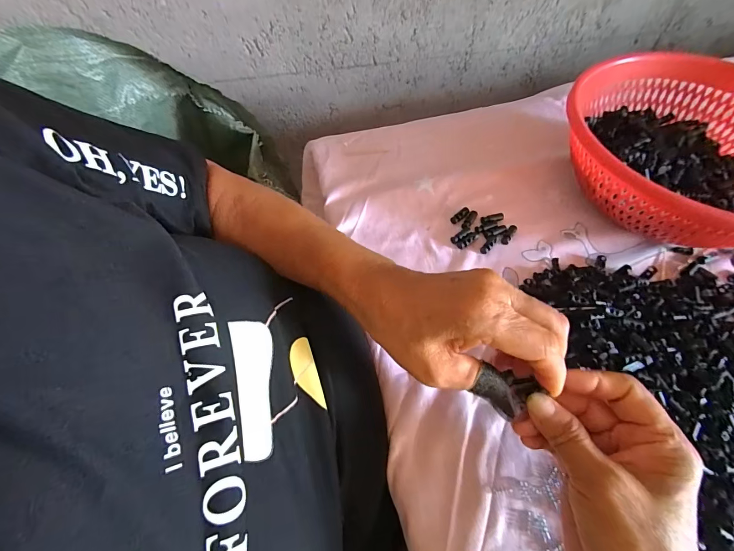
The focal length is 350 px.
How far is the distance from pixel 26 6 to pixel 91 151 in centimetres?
52.2

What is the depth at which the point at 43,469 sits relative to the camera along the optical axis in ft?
0.400

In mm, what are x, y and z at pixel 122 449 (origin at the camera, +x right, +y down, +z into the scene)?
(-100, 72, 143)

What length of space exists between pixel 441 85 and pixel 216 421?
2.504ft

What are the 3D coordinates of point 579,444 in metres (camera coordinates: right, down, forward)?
(0.122, 0.097, 0.200)

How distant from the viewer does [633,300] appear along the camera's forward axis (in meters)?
0.319

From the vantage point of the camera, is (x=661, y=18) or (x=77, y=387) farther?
(x=661, y=18)

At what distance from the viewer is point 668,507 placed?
177mm

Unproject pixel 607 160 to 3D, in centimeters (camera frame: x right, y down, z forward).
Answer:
(22.1, -10.6, 32.1)

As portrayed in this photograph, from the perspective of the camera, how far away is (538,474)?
0.265 metres

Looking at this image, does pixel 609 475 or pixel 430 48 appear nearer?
pixel 609 475

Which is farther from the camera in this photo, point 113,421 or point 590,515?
point 590,515

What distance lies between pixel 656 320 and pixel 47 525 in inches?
16.42

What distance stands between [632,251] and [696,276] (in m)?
0.058

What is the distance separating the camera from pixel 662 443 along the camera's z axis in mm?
194

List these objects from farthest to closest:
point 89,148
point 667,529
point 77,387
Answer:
point 89,148, point 667,529, point 77,387

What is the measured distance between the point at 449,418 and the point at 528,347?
11.6cm

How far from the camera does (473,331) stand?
0.639 ft

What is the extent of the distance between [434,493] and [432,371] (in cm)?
10.6

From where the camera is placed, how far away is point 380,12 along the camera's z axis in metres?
0.595

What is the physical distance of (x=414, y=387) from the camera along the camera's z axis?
296 millimetres

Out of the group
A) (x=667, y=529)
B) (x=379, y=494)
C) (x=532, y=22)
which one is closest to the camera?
(x=667, y=529)

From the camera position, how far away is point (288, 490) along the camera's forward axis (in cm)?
19.8
